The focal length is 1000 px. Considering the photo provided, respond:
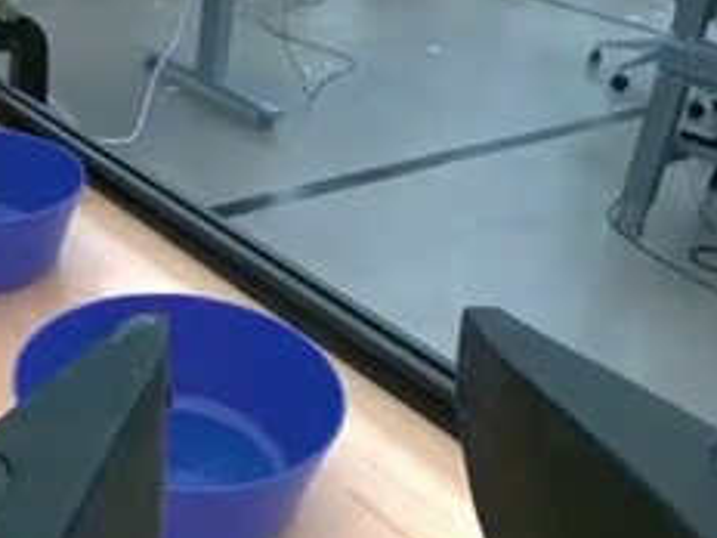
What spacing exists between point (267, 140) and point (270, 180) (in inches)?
11.71

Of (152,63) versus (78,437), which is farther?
(152,63)

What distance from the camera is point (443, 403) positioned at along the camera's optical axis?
0.446 m

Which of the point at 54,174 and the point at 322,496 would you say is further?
the point at 54,174

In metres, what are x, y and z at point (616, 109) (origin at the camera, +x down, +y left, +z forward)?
(-0.622, -0.974, 3.944)

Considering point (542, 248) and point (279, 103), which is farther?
point (279, 103)

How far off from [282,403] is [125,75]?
10.540ft

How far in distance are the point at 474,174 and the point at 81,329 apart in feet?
9.134

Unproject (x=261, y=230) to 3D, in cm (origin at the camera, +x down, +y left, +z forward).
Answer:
(-10.1, 25.7, 253.2)

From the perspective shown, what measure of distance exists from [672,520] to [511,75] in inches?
165.27

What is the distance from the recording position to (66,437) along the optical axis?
0.072 meters

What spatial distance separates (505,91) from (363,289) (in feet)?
5.931

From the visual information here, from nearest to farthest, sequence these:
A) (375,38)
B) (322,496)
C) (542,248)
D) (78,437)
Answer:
1. (78,437)
2. (322,496)
3. (542,248)
4. (375,38)

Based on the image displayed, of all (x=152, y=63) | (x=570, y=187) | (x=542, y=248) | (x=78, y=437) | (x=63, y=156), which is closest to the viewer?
(x=78, y=437)

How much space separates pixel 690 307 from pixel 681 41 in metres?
0.725

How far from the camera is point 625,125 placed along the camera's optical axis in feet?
12.462

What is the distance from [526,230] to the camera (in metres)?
2.817

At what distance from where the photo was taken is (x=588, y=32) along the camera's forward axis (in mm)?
4911

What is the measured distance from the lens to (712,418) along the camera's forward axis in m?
2.166

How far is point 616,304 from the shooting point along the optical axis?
2529 mm

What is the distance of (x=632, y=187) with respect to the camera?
9.559 ft

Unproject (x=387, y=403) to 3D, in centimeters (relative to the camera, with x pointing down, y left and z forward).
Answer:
(5.9, -1.1, 45.5)

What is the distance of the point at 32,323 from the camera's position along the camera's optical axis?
460mm
